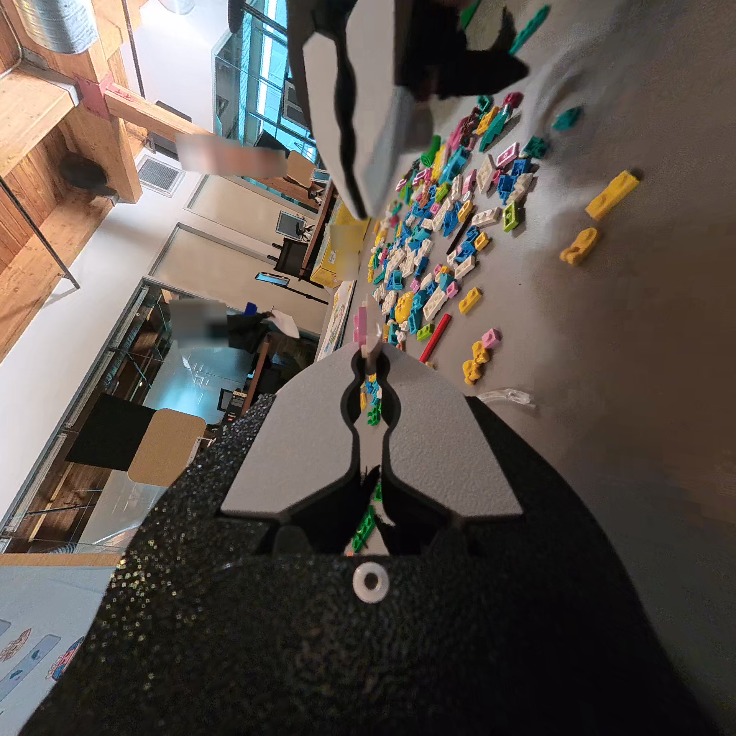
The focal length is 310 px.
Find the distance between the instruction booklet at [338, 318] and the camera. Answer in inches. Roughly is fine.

about 22 inches

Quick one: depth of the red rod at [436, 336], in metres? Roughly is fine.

about 0.21 metres

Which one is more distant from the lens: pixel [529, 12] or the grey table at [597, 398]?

pixel [529, 12]

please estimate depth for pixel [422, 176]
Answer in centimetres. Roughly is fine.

about 35 centimetres

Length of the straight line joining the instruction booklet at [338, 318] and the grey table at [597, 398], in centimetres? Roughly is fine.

about 48 centimetres

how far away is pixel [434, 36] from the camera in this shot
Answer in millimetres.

about 139 millimetres

